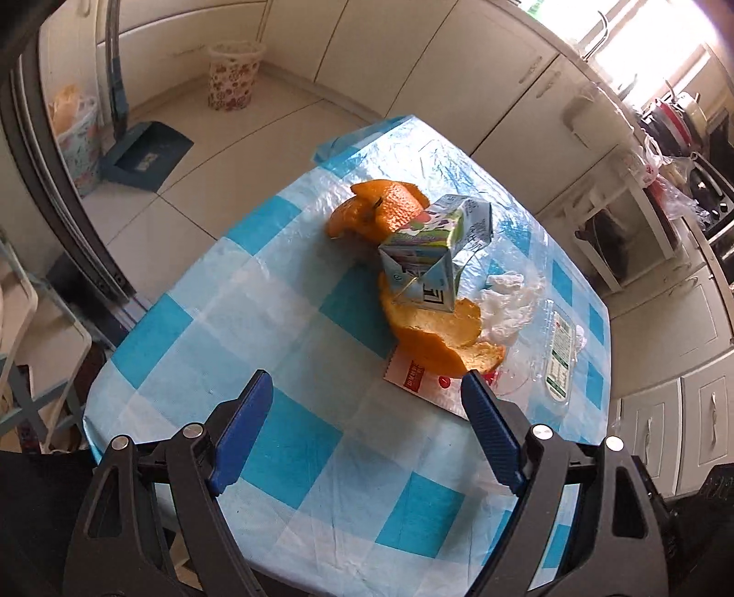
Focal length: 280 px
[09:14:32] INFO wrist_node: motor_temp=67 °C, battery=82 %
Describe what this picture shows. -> A two-fingered gripper is above a table with a blue and white checkered cloth, which holds orange peels, a small drink carton, a crumpled tissue and a clear plastic bottle in a kitchen.
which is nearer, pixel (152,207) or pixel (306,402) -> Pixel (306,402).
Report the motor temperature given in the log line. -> 67 °C
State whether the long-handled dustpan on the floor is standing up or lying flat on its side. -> standing up
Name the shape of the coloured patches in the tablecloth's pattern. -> square
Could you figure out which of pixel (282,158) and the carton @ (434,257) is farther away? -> Pixel (282,158).
